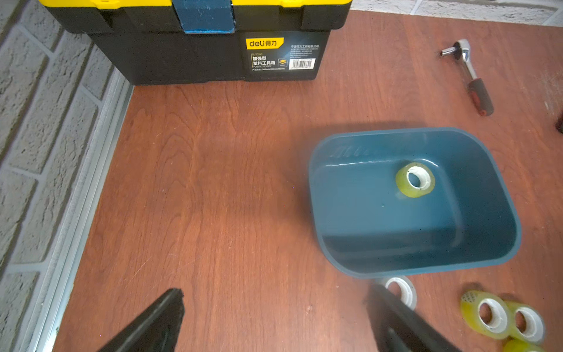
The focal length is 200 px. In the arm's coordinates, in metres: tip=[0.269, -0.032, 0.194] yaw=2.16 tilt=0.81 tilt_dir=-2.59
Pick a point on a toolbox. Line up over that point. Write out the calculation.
Toolbox: at (169, 42)
Where the gripper would land: (272, 268)
Gap right in the picture ≈ -0.147 m
Gap up in the picture ≈ 0.281 m
Picture right, in the arm's axes = (cos(yaw), sin(yaw)) = (cos(2.16), sin(2.16)) = (-0.556, 0.831)
Picture up, in the arm's axes = (-sin(yaw), cos(yaw)) = (-0.831, -0.556)
Move = gap right × picture right + gap up × picture up = -0.147 × (-0.556, 0.831) + 0.281 × (-0.831, -0.556) = (-0.152, -0.278) m
Target = tip + move = (0.269, -0.032) + (-0.152, -0.278) = (0.117, -0.310) m
Length of the move = √((-0.152)² + (-0.278)²) = 0.317 m
Already lined up (within 0.02 m)? 0.317 ≥ 0.02, so no
